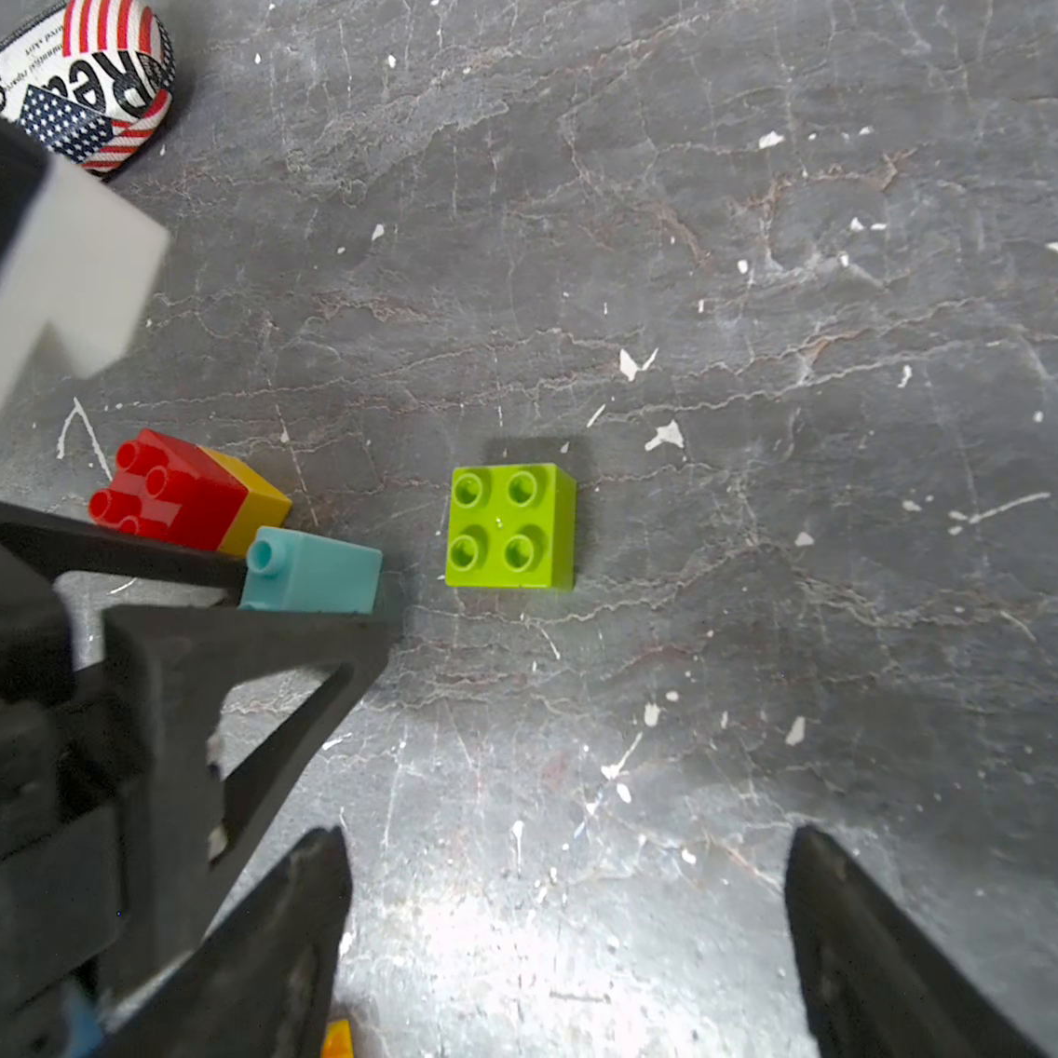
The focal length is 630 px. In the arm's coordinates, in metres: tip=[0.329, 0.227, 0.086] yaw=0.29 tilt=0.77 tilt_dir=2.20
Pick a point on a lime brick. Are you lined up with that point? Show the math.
Lime brick: pixel (512, 524)
Going straight down, the gripper lands at: (665, 779)
Gap right in the picture ~ -0.036 m
Gap up in the picture ~ 0.061 m
Picture right, in the arm's axes = (cos(yaw), sin(yaw)) = (cos(0.29), sin(0.29)) = (0.958, 0.286)
Picture up, in the arm's axes = (-sin(yaw), cos(yaw)) = (-0.286, 0.958)
Move = gap right * picture right + gap up * picture up = -0.036 * (0.958, 0.286) + 0.061 * (-0.286, 0.958) = (-0.052, 0.048) m
Goal = tip + move = (0.329, 0.227) + (-0.052, 0.048) = (0.277, 0.275) m
Length of the move = sqrt((-0.052)**2 + 0.048**2) = 0.071 m
Lined up (within 0.02 m)? 0.071 >= 0.02, so no
